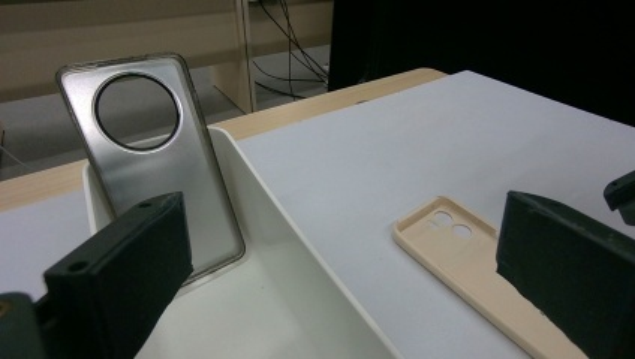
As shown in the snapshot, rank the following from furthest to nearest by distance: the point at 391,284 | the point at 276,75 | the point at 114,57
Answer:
1. the point at 276,75
2. the point at 114,57
3. the point at 391,284

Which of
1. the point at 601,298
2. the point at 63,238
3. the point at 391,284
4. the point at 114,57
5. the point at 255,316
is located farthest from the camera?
the point at 114,57

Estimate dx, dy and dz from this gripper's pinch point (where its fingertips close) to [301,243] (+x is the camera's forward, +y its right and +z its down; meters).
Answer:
(0.059, -0.018, 0.027)

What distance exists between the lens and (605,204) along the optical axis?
1.103 feet

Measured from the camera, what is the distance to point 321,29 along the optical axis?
1758 mm

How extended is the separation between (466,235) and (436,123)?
0.717ft

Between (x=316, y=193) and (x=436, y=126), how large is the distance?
229 mm

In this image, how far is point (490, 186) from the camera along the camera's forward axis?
1.170 feet

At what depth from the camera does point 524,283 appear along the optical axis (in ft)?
0.272

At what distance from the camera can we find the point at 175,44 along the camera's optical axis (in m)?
1.444

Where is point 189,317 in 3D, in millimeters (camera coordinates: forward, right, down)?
(225, -88, 97)

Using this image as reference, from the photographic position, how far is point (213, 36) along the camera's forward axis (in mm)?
1513

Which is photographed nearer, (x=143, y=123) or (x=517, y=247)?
(x=517, y=247)

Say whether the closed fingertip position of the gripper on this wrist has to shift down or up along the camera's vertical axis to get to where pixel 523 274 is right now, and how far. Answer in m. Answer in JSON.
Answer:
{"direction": "down", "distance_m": 0.018}

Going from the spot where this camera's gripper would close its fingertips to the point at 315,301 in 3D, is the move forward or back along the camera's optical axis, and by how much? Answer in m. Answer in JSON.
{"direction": "forward", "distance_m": 0.071}

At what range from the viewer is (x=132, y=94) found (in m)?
2.065

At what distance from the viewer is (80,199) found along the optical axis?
0.320 m

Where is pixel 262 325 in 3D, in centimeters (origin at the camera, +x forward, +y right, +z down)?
(22.3, -3.6, 10.1)

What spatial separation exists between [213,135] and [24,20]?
4.624ft

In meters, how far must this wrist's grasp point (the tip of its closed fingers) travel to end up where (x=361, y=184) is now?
0.244

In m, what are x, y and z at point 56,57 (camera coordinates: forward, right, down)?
(1.243, -1.004, -0.471)

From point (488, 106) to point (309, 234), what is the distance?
39.3cm

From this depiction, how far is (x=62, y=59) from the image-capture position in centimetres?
125.4

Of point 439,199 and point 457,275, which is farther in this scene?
point 439,199

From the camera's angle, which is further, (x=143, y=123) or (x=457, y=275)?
(x=143, y=123)

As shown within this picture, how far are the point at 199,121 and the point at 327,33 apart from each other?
1739mm

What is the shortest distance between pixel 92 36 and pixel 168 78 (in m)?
1.385
